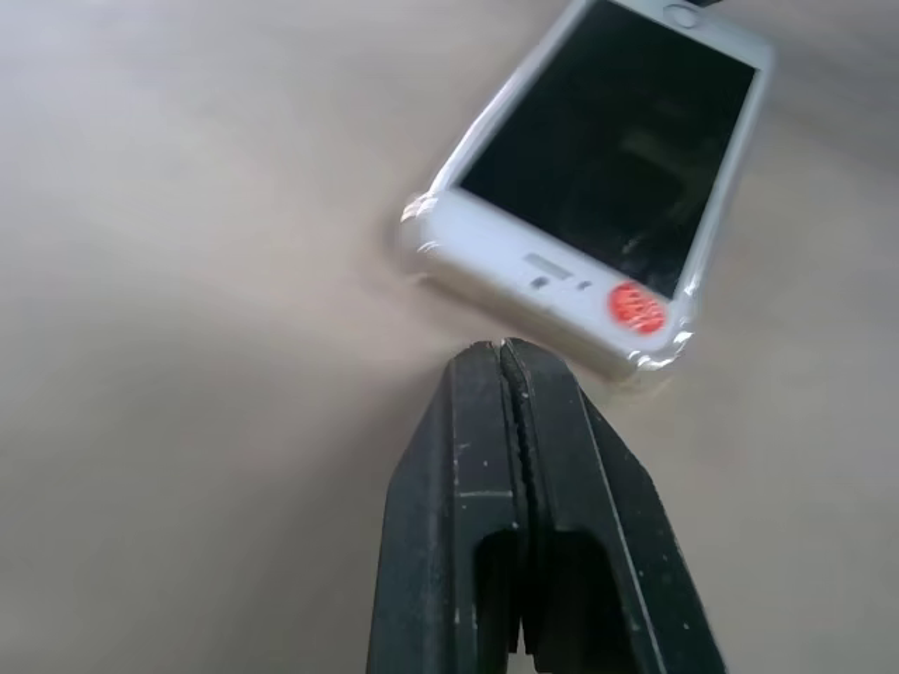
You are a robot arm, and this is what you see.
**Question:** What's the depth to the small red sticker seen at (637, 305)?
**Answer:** About 110 millimetres from the camera.

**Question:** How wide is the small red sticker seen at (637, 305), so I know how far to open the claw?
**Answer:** I'd say 12 millimetres.

